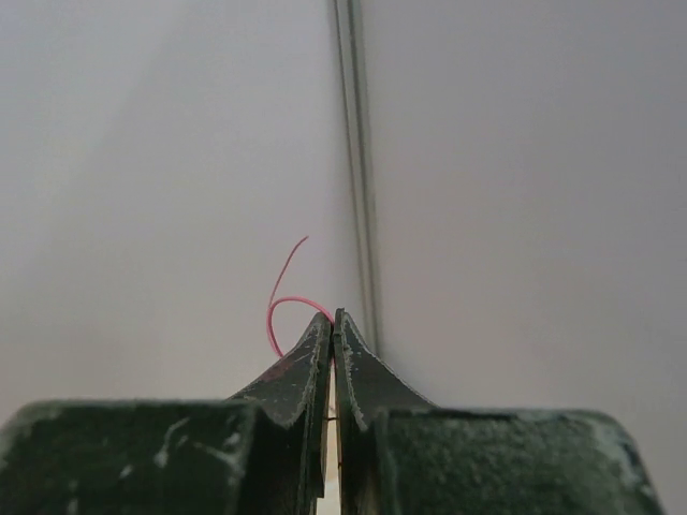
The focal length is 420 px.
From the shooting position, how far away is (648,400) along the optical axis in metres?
0.405

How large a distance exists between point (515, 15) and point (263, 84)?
1.091 ft

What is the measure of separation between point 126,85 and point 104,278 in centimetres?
27.3

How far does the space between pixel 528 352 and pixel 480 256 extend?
135 millimetres

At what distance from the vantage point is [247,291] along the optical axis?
737mm

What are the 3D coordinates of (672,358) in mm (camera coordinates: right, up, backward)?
(295, -88, -372)

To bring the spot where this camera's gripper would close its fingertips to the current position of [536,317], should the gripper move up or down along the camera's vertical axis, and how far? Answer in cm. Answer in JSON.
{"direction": "down", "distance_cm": 4.7}

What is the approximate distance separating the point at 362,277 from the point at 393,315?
102mm

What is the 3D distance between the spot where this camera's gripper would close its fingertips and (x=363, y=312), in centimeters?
76.4

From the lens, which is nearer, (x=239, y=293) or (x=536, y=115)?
(x=536, y=115)

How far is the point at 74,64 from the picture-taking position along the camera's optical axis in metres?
0.474

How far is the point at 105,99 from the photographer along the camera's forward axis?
50.4 centimetres

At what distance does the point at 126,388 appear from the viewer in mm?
711

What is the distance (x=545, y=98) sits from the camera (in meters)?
0.400

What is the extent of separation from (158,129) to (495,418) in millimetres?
603

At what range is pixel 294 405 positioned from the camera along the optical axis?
0.229 ft

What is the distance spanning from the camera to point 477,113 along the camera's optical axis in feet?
1.572

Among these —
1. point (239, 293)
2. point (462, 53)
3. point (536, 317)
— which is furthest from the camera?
point (239, 293)

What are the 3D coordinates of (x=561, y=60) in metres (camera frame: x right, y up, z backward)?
(0.197, 0.181, -0.375)

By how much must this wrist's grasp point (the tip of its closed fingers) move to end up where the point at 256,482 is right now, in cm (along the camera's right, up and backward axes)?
(-0.3, 0.3, 11.8)

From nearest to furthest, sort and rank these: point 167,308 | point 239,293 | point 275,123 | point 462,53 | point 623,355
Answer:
point 623,355, point 462,53, point 275,123, point 167,308, point 239,293

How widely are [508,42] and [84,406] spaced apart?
1.584ft

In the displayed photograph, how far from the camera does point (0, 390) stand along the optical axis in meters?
0.611

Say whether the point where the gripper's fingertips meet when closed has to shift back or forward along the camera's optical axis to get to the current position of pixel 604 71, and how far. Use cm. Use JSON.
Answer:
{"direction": "forward", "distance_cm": 19.8}

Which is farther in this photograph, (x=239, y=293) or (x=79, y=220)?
(x=239, y=293)

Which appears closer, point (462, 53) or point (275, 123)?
point (462, 53)

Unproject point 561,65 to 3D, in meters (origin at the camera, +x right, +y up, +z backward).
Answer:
(0.198, 0.176, -0.376)
